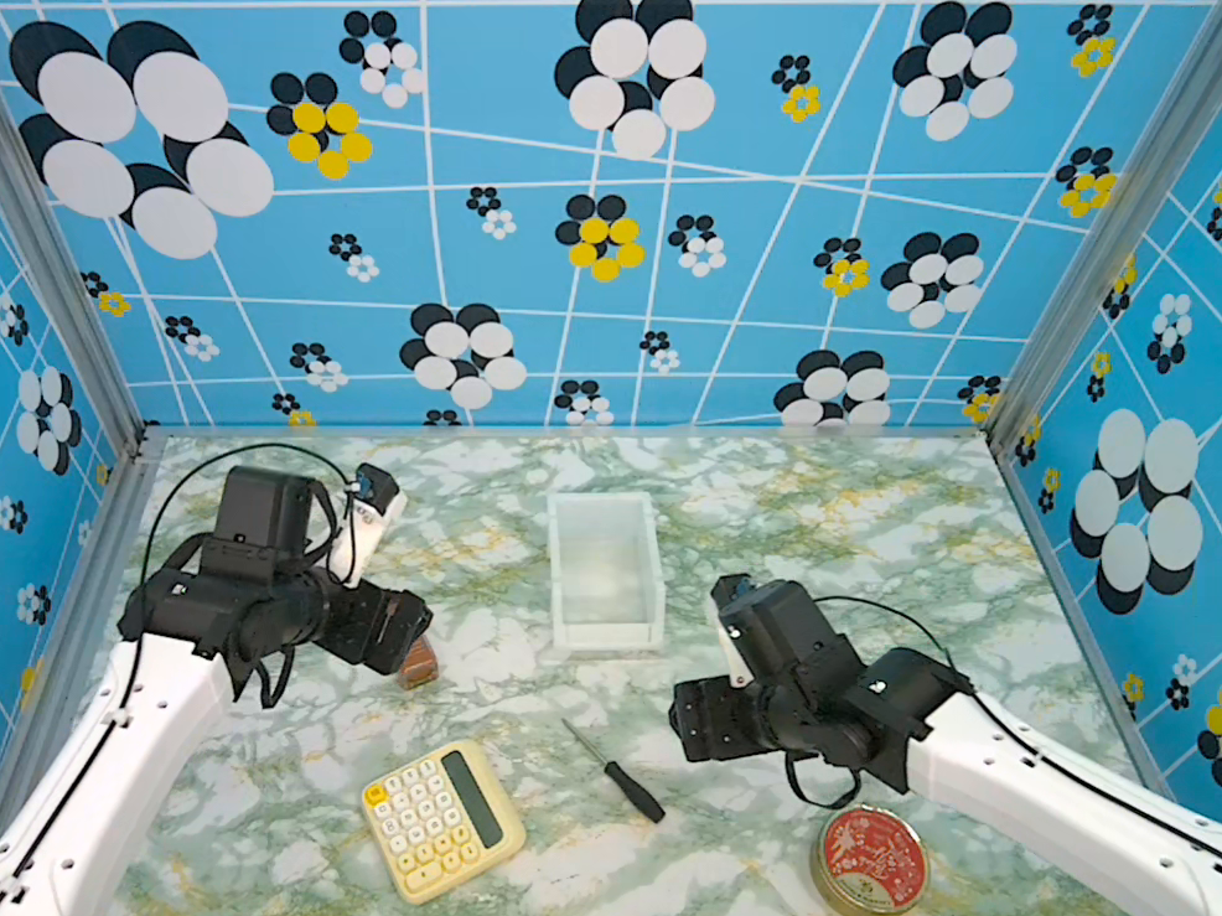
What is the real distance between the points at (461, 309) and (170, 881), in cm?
71.0
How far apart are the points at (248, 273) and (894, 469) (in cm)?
84.8
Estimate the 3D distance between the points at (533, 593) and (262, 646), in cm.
53.2
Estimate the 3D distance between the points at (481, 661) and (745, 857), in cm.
33.2
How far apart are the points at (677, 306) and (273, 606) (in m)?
0.72
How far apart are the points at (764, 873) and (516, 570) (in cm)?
42.2
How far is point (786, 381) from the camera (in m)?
1.22
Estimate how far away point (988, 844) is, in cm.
87.3
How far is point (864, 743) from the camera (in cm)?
57.4
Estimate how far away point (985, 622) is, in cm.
103.3
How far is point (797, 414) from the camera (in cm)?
124.2
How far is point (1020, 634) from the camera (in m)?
1.03
